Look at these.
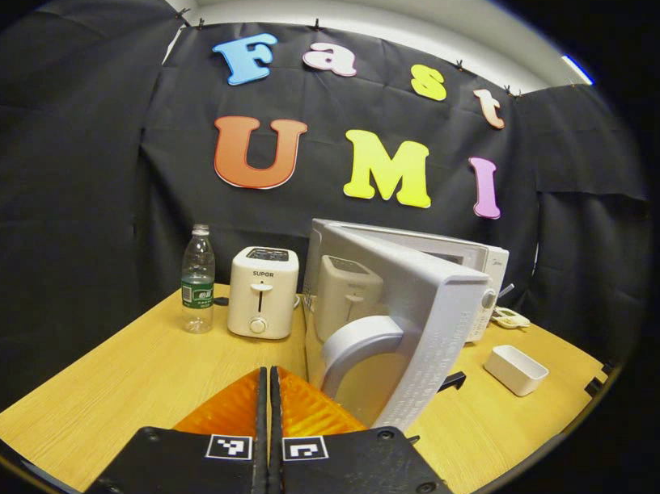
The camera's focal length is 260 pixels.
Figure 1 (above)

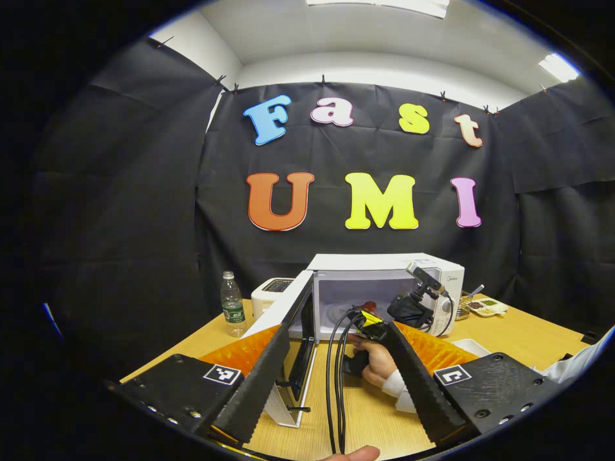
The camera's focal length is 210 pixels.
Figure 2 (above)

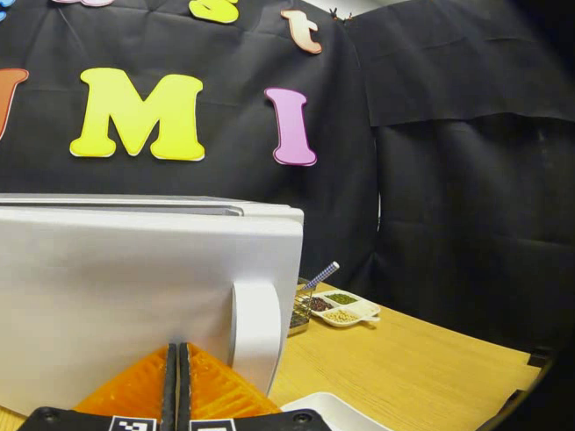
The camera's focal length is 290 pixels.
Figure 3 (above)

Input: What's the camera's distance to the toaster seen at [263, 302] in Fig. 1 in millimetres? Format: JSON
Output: {"estimate_mm": 419}
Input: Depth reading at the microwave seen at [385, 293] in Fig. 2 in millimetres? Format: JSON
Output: {"estimate_mm": 619}
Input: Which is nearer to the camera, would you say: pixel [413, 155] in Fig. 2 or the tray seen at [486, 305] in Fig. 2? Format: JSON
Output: {"estimate": "tray seen at [486, 305] in Fig. 2"}
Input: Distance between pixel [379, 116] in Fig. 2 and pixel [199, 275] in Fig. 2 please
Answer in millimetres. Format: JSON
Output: {"estimate_mm": 1265}
